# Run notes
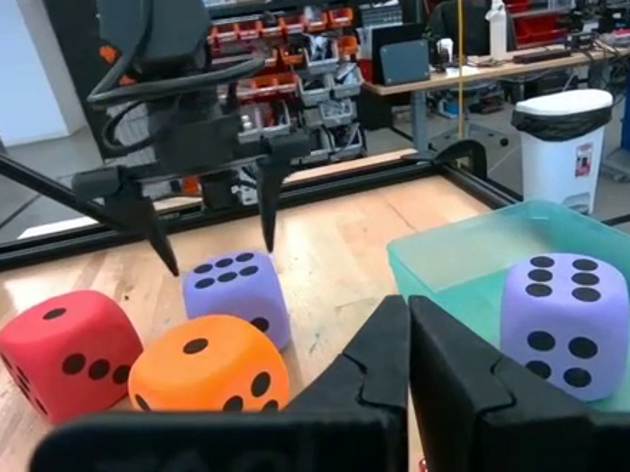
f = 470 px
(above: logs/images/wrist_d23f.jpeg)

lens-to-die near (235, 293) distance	0.4 m.
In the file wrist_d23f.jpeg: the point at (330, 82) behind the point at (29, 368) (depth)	2.3 m.
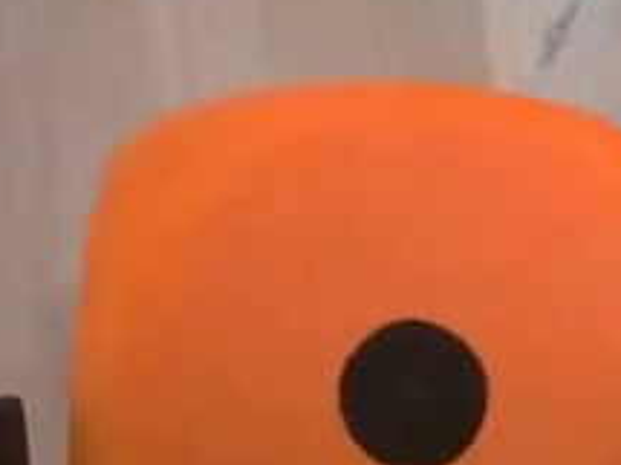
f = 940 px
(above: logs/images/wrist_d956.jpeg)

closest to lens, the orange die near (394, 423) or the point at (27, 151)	The orange die near (394, 423).
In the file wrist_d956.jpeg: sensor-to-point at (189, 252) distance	0.1 m.
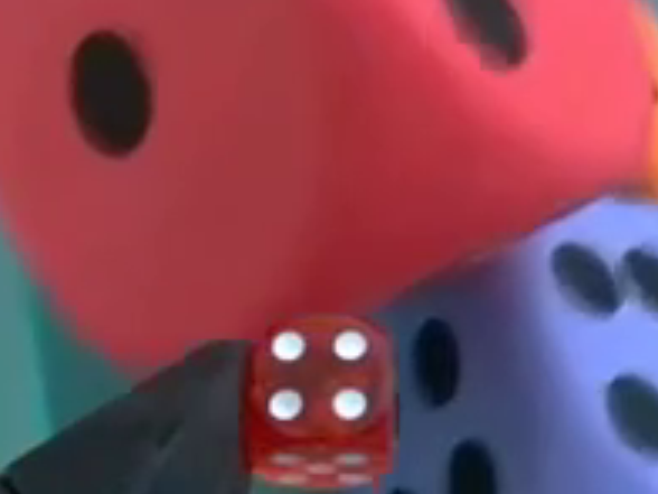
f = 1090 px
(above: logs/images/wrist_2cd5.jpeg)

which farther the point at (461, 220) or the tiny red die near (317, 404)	The point at (461, 220).
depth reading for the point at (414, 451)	0.2 m.
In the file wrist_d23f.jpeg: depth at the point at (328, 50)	2.6 m.
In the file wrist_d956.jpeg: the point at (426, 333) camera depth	0.1 m.
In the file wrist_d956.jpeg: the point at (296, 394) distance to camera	0.1 m.
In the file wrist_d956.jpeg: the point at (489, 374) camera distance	0.1 m.
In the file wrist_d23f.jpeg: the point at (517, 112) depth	2.5 m.
